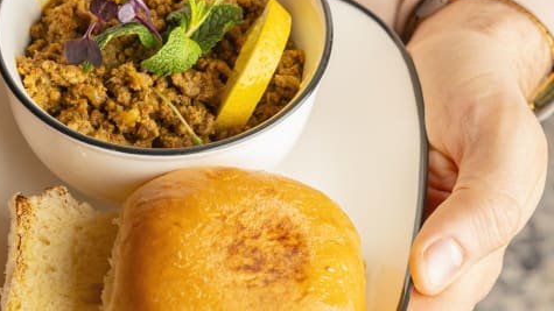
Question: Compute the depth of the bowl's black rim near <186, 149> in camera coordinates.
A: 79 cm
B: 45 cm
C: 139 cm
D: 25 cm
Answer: B

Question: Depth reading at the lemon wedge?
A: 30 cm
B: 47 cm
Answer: B

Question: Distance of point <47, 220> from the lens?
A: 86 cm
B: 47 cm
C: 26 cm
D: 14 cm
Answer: B

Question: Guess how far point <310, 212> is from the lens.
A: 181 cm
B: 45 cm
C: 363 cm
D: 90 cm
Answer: B

